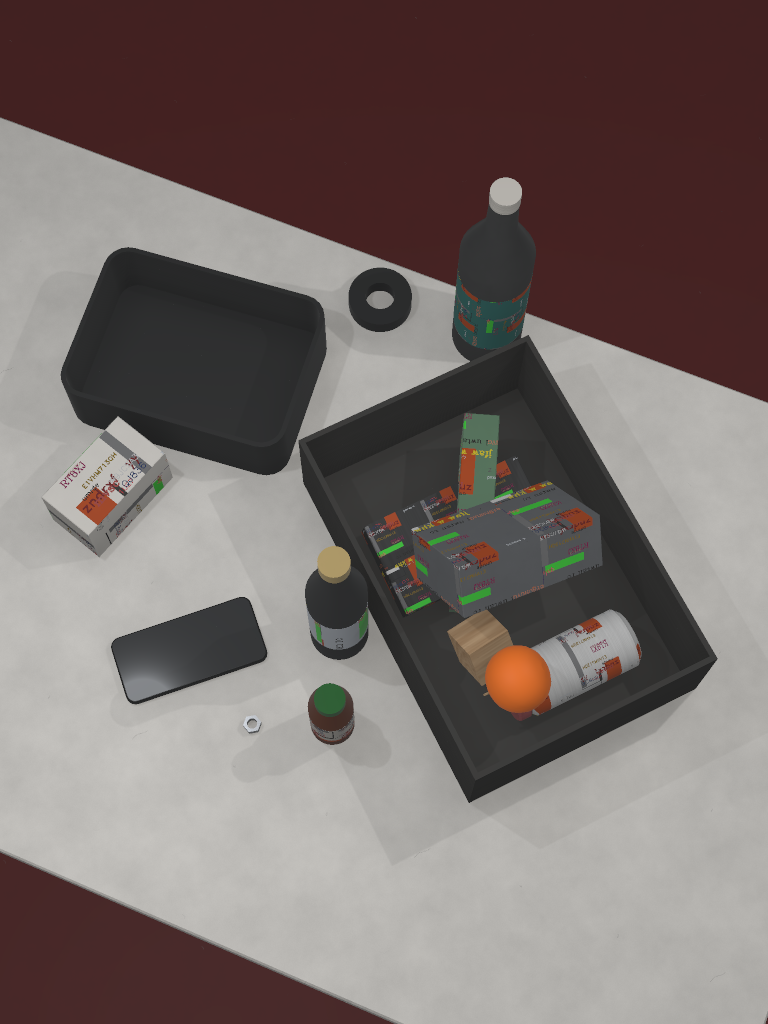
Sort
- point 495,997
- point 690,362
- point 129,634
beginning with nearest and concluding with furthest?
point 495,997
point 129,634
point 690,362

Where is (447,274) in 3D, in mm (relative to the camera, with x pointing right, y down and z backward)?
(105, -394, -2785)

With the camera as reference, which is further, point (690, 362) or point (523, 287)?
point (690, 362)

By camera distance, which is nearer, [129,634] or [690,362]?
[129,634]

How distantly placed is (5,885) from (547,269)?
4.272 ft

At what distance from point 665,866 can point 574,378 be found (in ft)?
1.73

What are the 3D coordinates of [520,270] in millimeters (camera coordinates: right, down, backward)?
(134, -237, -1648)

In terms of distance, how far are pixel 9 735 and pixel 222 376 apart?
0.44m

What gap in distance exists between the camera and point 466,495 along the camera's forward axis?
167.4 centimetres

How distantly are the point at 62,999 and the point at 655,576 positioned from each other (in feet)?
3.99

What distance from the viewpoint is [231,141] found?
2.87 m

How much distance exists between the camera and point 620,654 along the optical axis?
65.22 inches

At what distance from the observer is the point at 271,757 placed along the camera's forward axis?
5.516ft

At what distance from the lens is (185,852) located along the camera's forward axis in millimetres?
1649

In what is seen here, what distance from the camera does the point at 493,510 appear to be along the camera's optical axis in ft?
5.41

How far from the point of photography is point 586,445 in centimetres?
166.9

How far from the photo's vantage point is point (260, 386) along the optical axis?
71.48 inches
